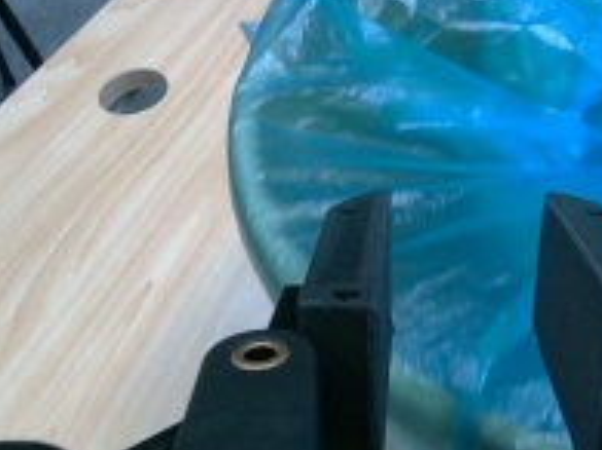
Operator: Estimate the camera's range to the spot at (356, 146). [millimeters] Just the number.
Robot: 185
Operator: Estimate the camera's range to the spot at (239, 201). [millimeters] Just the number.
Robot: 169
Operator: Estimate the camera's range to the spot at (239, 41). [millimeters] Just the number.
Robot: 535
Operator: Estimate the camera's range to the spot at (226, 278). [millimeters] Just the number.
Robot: 398
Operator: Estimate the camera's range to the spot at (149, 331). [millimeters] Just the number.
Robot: 385
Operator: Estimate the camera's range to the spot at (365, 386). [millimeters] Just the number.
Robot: 78
